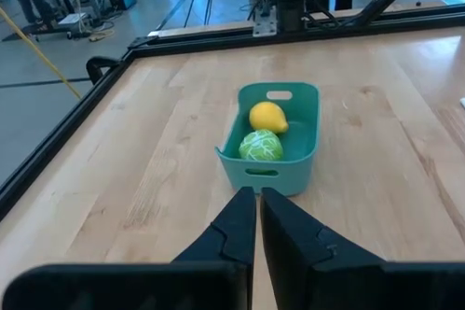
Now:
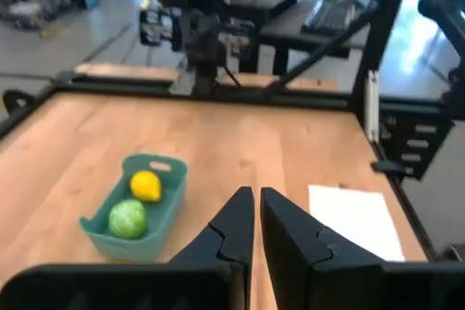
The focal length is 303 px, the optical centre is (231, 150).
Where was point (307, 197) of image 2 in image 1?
[464, 111]
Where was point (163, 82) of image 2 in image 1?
[241, 30]
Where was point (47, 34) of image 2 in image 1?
[95, 38]
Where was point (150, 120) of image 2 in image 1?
[240, 66]
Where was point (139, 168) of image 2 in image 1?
[256, 100]
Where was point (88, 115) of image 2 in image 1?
[174, 72]
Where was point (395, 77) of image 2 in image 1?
out of view
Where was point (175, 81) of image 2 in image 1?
[255, 26]
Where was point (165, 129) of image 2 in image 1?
[259, 71]
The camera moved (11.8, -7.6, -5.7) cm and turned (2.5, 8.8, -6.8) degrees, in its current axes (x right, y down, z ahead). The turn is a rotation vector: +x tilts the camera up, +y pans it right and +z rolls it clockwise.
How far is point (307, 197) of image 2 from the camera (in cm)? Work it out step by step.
Match in image 1: (464, 111)
Lens distortion: small
With the camera's turn undone = (464, 111) rotated by (-2.5, -8.8, 6.8) degrees = (399, 150)
Shift in x = 399 - 307 = 92 px
Pixels from centre = 399 - 231 = 168 px
Depth = (focal length * move right - pixels from centre * move ahead) / shift = (303 * 11.8 - 168 * (-5.7)) / 92 = (3575.4 - (-957.6)) / 92 = 4533 / 92 = 49.3 cm
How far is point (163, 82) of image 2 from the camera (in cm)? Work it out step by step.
Match in image 1: (241, 30)
Lens distortion: small
With the camera's turn undone = (241, 30) rotated by (-2.5, -8.8, 6.8) degrees = (208, 44)
Shift in x = 208 - 163 = 45 px
Pixels from centre = 208 - 231 = -23 px
Depth = (focal length * move right - pixels from centre * move ahead) / shift = (303 * 11.8 - (-23) * (-5.7)) / 45 = (3575.4 - 131.1) / 45 = 3444.3 / 45 = 76.5 cm
